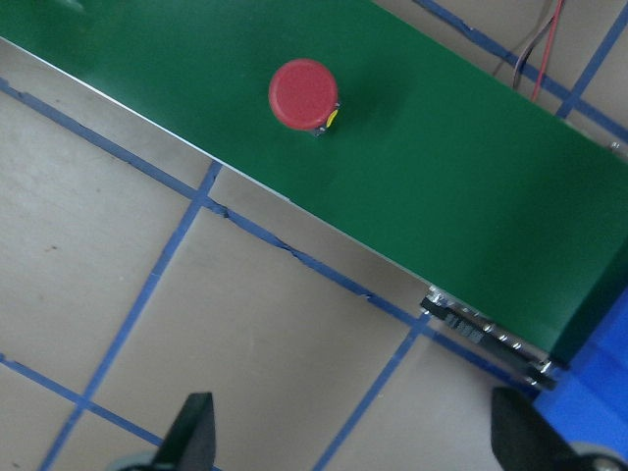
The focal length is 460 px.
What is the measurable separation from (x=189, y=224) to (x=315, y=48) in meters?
0.193

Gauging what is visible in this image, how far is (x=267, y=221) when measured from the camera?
416 millimetres

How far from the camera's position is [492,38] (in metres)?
0.382

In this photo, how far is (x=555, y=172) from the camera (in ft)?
1.089

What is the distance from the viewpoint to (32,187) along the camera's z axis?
0.412m

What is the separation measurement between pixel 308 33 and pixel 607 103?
268 millimetres

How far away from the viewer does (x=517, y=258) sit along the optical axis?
0.346 metres

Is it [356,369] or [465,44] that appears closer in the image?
[465,44]

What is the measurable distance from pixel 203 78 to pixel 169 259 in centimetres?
17.6

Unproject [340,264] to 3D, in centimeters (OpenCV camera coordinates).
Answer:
(2.3, 2.7, 42.3)

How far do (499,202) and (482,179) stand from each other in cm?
2.2

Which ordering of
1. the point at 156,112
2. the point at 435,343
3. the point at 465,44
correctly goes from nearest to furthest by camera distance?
1. the point at 156,112
2. the point at 465,44
3. the point at 435,343

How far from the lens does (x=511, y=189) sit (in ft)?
1.103

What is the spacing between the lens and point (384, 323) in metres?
0.434

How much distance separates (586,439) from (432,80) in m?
0.307

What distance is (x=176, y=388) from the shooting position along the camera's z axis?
45.0 cm

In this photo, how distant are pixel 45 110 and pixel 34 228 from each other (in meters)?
0.107

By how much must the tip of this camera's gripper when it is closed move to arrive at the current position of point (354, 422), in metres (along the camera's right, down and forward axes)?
(0.027, 0.129, 0.295)

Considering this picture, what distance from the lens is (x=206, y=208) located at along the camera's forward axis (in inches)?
16.30

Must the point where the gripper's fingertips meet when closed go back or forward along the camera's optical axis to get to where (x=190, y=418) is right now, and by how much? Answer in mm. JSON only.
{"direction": "back", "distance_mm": 33}

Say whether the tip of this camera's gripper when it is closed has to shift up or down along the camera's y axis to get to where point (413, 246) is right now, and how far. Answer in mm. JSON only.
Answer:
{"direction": "up", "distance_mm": 49}

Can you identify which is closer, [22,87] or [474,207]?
[474,207]

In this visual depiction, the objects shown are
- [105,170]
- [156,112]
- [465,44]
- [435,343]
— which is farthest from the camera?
[435,343]

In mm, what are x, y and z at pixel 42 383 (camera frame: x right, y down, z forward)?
(-271, 146, 450)

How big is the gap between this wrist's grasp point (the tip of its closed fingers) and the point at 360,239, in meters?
0.194

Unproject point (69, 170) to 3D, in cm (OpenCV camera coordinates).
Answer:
(-22.1, -5.9, 40.8)
